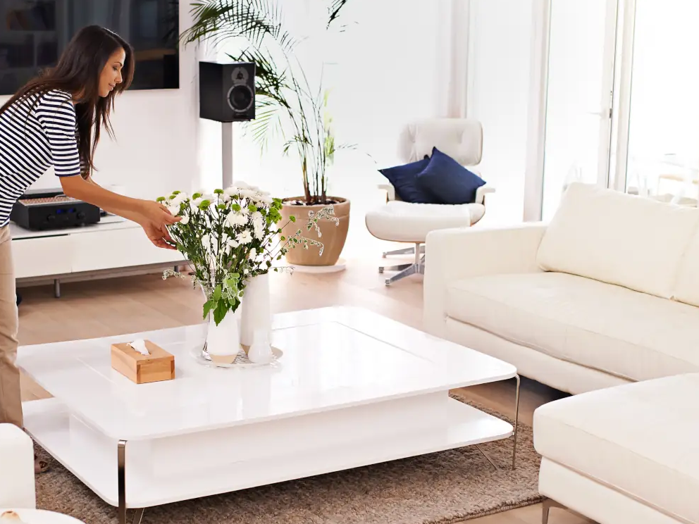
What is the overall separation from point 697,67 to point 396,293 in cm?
199

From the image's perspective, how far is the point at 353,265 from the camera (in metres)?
7.69

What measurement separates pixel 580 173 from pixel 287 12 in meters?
2.00

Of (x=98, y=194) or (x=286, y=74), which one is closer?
(x=98, y=194)

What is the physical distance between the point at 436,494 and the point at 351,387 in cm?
45

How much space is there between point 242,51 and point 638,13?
89.5 inches

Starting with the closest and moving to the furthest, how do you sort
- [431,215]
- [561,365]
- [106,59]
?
[106,59] < [561,365] < [431,215]

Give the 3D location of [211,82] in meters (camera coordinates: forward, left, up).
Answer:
(7.28, 0.77, 1.00)

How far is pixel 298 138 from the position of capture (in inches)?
307

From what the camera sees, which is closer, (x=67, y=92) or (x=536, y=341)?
(x=67, y=92)

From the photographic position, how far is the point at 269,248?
4343 millimetres

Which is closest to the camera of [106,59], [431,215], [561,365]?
[106,59]

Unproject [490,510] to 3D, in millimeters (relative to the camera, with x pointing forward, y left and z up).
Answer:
(4101, -441, -780)

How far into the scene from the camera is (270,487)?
4222mm

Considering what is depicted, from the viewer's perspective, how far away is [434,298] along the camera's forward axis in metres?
5.52

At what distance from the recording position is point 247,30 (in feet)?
24.9

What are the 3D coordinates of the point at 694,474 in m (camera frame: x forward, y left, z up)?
(3.41, -0.89, -0.55)

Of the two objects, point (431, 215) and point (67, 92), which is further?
point (431, 215)

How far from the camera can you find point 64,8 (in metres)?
7.05

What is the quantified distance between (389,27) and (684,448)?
205 inches

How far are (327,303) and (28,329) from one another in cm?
151

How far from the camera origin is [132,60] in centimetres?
422

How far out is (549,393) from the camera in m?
5.29
